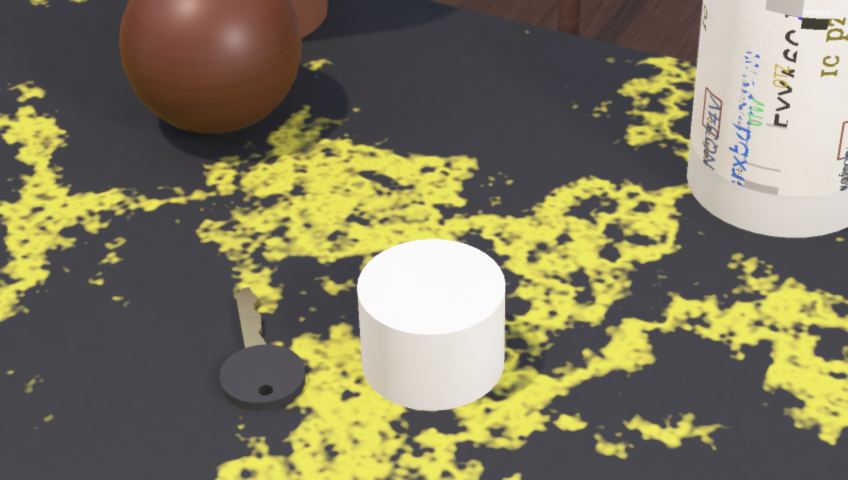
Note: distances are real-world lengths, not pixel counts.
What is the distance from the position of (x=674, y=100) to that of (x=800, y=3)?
0.11 metres

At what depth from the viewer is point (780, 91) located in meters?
0.46

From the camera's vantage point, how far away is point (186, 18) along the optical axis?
500mm

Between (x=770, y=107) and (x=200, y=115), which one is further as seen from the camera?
(x=200, y=115)

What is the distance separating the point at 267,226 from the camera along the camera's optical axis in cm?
50.1

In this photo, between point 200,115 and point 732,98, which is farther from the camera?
point 200,115

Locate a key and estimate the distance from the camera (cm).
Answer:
(260, 365), 44.9 cm

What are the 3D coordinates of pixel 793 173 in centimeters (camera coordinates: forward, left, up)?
(47.7, -10.5, 1.9)

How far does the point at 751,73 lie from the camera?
0.46 m

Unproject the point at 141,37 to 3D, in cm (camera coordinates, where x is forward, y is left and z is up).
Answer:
(50.7, 8.5, 6.1)

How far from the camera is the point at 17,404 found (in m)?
0.44

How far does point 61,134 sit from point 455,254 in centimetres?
16.1

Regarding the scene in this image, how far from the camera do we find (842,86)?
460mm

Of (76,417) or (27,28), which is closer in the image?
(76,417)

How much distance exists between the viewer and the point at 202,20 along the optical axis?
500mm

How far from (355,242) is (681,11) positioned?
1.98m

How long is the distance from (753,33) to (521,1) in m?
2.00

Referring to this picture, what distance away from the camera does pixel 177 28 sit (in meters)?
0.50
